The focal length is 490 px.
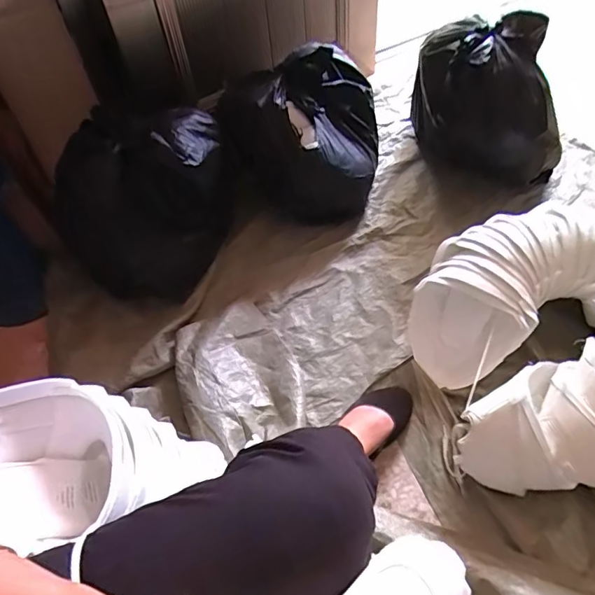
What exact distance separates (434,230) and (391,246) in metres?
0.113

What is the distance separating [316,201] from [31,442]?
77.7 cm

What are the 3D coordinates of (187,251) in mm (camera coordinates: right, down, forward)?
(-239, -100, 1066)

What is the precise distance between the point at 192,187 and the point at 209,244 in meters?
0.149

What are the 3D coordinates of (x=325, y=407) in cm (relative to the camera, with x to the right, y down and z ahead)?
(5.0, 19.8, 87.9)

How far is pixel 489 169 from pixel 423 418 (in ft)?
2.034

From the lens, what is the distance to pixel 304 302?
1.027m

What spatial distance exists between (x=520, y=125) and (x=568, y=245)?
13.90 inches

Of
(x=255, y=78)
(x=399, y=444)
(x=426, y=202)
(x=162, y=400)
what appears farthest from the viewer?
(x=426, y=202)

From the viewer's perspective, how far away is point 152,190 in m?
0.933

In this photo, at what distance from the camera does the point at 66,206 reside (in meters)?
1.006

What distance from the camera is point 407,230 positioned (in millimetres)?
1152

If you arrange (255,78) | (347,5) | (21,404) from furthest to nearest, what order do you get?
(347,5) > (255,78) > (21,404)

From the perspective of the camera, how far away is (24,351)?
3.377ft

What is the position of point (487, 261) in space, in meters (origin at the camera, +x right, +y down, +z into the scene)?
(0.350, -0.066, 0.897)

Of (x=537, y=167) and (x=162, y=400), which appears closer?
(x=162, y=400)

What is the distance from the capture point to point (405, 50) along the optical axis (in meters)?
1.641

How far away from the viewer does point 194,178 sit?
95.4 centimetres

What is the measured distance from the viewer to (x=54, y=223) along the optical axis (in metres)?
1.021

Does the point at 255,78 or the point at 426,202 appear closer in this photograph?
the point at 255,78

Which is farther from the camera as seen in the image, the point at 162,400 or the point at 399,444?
the point at 162,400

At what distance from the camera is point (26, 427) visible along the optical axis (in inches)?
19.22

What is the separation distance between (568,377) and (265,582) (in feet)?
2.144
